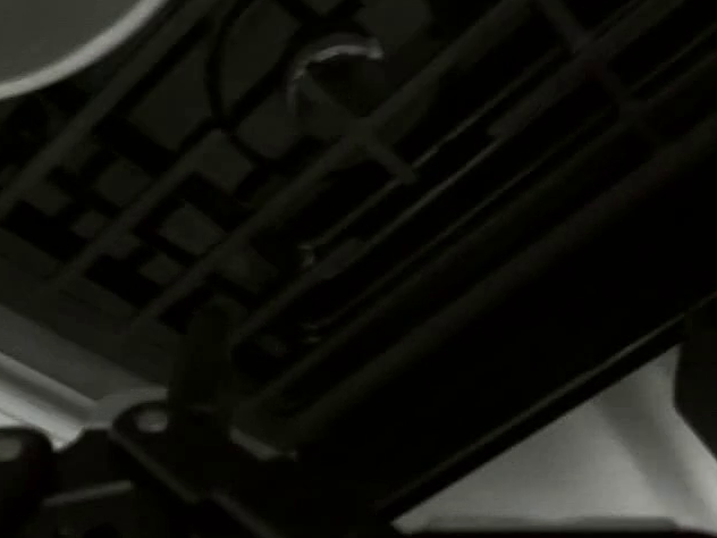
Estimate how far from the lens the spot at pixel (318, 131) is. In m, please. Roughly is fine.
Around 0.40 meters.

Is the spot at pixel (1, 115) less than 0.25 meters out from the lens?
No.

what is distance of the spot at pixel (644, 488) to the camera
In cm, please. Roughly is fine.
Around 42 centimeters.

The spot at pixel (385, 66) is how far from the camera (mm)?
Around 385 millimeters.

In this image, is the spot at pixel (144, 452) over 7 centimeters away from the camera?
Yes.

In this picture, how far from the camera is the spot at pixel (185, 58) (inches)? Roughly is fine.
Around 14 inches.

